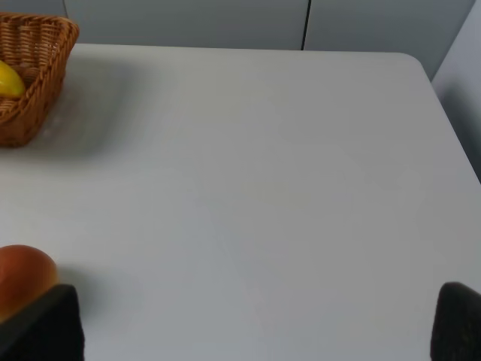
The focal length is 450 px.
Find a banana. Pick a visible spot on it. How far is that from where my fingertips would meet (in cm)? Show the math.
Where the fingertips would meet: at (256, 299), depth: about 12.0 cm
Banana: at (12, 88), depth: about 51.2 cm
Forward = object depth - fingertip depth = 51.2 - 12.0 = 39.2 cm
Right of the fingertips: about -25.9 cm
Down from the fingertips: about -13.7 cm
Distance = sqrt(forward^2 + right^2 + down^2) = sqrt(39.2^2 + (-25.9)^2 + (-13.7)^2) = 48.9 cm
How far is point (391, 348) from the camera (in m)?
0.375
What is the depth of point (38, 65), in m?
0.572
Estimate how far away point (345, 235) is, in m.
0.448
